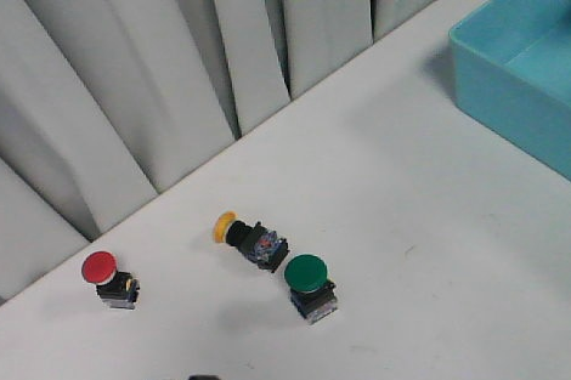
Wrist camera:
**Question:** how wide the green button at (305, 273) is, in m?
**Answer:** approx. 0.038 meters

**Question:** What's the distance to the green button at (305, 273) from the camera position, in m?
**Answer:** approx. 0.542 meters

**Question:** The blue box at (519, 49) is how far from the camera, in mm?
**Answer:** approx. 659 millimeters

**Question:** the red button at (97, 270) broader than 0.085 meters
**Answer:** no

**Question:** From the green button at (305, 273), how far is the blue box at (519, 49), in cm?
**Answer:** approx. 37.2 centimeters

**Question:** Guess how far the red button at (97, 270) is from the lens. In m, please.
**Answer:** approx. 0.623 meters

